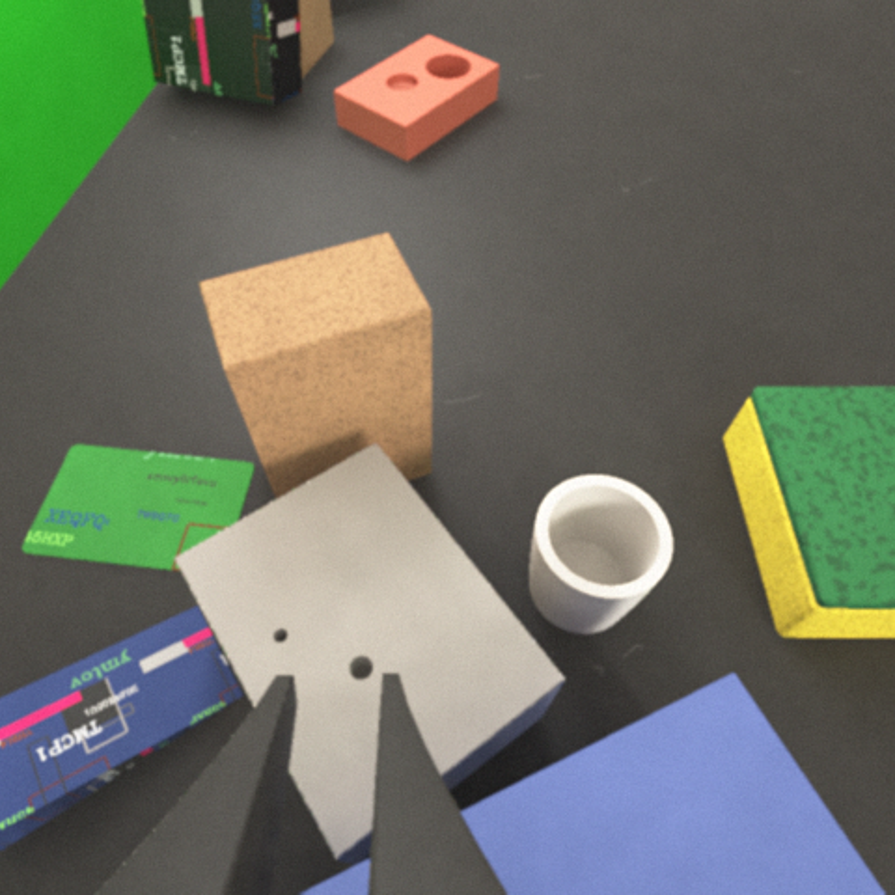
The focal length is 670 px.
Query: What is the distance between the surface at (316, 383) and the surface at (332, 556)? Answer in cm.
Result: 5.7
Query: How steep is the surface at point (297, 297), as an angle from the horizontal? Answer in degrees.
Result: 0
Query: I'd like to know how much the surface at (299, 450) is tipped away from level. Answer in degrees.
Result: 90
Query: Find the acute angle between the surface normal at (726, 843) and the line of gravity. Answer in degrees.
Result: 0
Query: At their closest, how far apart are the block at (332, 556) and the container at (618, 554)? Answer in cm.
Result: 2.2
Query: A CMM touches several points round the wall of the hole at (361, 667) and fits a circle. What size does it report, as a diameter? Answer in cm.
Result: 0.7
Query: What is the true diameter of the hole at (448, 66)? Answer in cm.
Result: 3.1
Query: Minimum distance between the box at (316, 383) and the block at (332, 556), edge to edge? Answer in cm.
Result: 1.0
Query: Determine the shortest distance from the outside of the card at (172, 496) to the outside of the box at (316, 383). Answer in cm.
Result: 0.6
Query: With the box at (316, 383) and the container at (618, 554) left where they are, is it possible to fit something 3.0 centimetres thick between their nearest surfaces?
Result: Yes
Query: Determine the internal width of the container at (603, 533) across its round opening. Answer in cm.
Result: 3.8
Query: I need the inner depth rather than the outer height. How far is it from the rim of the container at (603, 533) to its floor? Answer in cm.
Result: 4.1
